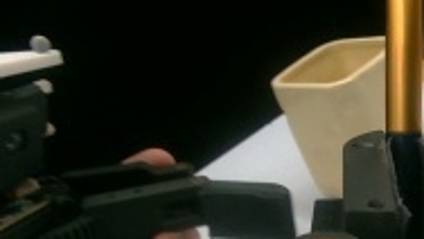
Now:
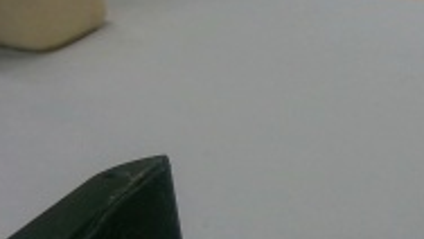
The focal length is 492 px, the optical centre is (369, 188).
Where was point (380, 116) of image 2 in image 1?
out of view
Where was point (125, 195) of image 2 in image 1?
on the gripper
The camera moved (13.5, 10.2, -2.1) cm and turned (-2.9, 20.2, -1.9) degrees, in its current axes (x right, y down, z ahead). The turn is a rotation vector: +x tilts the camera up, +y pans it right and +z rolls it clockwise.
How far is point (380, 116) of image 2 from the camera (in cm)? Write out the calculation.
Same point in image 1: out of view, so can't triangulate
Estimated depth ≈ 28.5 cm
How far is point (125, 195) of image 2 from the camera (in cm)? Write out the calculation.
Same point in image 1: it moves with the camera, so can't triangulate
Estimated depth ≈ 7.6 cm
